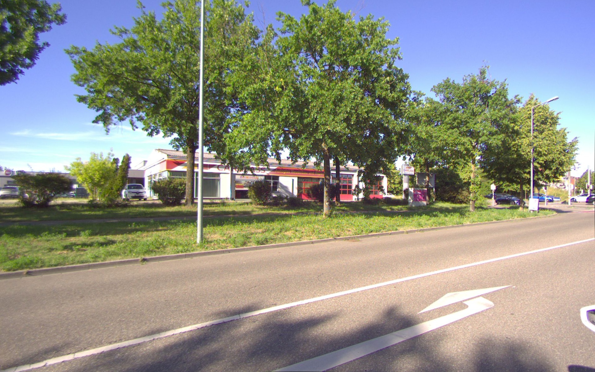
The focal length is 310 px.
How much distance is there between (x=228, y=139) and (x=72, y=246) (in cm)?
770

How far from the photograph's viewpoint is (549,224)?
49.6 ft

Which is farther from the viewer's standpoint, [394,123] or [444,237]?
[394,123]

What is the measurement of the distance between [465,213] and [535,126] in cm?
1384

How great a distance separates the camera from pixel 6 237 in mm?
7535

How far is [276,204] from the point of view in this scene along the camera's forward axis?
912 inches

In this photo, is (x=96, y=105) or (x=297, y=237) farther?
(x=96, y=105)

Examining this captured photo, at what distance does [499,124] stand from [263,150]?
55.7 ft

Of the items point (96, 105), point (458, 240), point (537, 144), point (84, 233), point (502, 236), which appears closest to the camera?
point (84, 233)

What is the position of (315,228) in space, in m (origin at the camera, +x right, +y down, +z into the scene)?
(0.56, 1.40, 11.23)

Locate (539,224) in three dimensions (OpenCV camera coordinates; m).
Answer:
(11.99, 1.74, 15.23)

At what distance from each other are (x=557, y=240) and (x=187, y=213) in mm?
15880

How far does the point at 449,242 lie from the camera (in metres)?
9.62

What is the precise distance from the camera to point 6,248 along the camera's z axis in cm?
693

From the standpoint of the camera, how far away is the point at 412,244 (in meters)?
9.17

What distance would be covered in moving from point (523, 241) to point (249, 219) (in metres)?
9.85

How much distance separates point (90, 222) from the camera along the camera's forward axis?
1155cm

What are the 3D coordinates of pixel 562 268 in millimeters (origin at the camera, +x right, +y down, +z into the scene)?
(5391, 1577, 6262)

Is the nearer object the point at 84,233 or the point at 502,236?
the point at 84,233

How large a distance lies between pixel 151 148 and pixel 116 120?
1489 cm

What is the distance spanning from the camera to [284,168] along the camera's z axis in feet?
116

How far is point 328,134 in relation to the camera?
11.8 metres

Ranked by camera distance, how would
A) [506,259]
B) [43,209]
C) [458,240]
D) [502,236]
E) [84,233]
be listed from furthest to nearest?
[43,209] → [502,236] → [458,240] → [84,233] → [506,259]
